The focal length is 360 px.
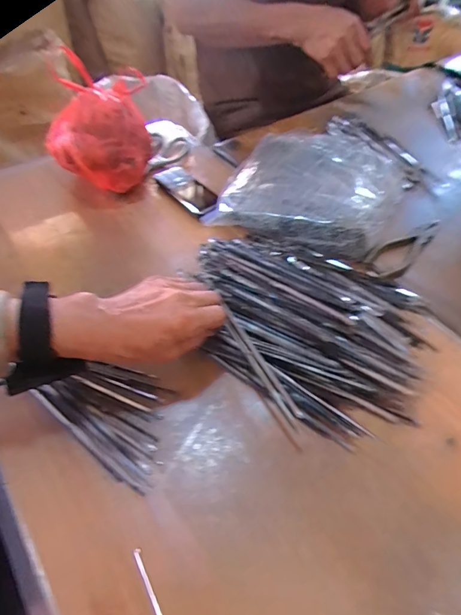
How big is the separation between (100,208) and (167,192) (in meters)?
0.108

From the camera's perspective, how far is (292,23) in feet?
2.351

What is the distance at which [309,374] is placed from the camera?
37.4 centimetres

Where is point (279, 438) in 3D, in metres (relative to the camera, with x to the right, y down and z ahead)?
(0.048, 0.127, 0.352)

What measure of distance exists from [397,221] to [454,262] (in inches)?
3.76

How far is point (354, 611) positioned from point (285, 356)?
20.7cm

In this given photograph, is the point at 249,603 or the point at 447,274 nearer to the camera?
the point at 249,603

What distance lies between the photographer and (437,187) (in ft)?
2.014

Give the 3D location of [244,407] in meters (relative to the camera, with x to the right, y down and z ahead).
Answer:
(0.014, 0.102, 0.369)

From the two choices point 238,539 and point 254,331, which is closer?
point 238,539

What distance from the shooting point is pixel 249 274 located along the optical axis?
410mm

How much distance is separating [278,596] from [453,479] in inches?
7.54

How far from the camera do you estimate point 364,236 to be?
1.546 ft

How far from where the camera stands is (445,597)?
0.897ft

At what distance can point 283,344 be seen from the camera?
0.378 meters

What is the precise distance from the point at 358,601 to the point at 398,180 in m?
0.514

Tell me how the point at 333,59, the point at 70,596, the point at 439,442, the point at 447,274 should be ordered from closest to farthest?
the point at 70,596, the point at 439,442, the point at 447,274, the point at 333,59

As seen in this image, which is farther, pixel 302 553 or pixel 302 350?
pixel 302 350

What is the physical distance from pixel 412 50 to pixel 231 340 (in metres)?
1.651

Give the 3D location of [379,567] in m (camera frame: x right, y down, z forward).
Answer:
(0.119, 0.207, 0.289)

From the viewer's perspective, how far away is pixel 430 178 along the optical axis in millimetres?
631

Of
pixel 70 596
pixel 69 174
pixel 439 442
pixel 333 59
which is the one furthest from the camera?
pixel 333 59

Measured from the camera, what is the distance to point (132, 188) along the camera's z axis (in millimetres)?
566
